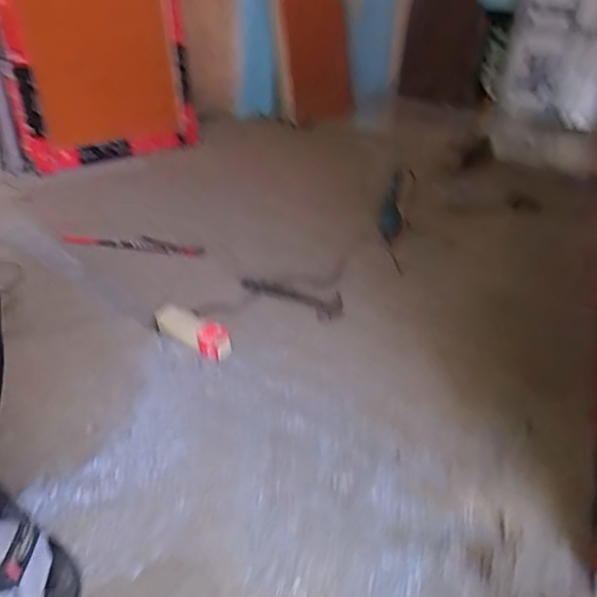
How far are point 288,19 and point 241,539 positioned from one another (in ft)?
7.57

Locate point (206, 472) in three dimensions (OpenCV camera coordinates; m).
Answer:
(-0.129, 0.244, 0.773)

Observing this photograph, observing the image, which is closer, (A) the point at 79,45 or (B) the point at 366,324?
(B) the point at 366,324

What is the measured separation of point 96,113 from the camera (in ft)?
6.85

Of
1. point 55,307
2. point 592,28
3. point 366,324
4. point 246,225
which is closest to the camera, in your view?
point 55,307

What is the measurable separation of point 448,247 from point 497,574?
0.93m

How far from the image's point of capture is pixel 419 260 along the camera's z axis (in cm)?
154.0

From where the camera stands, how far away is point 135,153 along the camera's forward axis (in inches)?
79.61

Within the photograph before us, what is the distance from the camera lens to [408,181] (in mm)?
1536

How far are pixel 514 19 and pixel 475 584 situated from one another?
2.18 m

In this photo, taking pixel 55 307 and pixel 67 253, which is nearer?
pixel 55 307

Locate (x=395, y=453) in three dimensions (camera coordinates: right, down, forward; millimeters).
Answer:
(150, 240, 850)

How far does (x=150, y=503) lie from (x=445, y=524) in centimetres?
39.4

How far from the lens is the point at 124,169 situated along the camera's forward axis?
1937mm

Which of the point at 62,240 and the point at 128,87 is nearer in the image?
the point at 62,240

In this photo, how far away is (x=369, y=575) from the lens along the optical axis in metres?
0.66

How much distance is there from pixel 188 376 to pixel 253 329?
0.507 feet

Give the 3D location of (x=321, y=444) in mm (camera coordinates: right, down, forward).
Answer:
(35, 229, 862)

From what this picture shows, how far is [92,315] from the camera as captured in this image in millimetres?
986

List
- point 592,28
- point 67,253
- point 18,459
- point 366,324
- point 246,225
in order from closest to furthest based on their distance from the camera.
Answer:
point 18,459 → point 366,324 → point 67,253 → point 246,225 → point 592,28

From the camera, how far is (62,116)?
2.09 meters

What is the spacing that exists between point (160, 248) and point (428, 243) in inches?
28.12

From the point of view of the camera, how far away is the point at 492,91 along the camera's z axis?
104.57 inches
